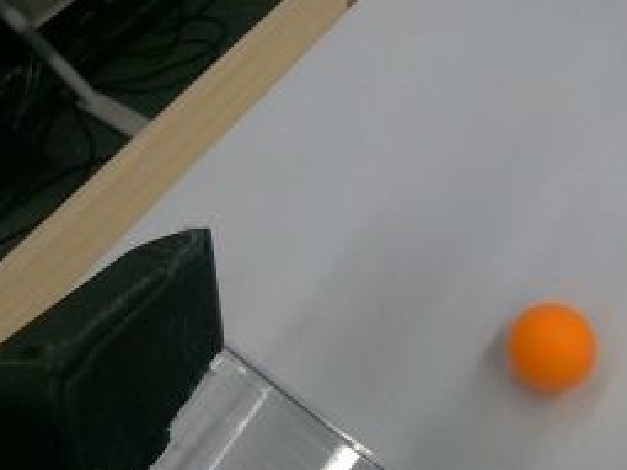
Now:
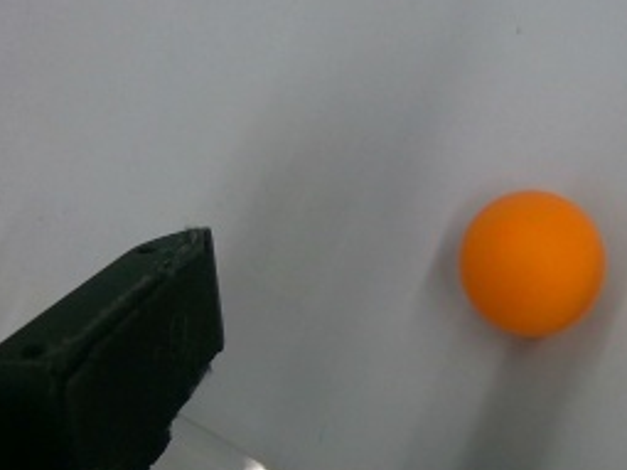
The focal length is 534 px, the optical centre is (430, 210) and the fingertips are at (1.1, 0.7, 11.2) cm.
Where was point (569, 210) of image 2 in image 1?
[575, 313]
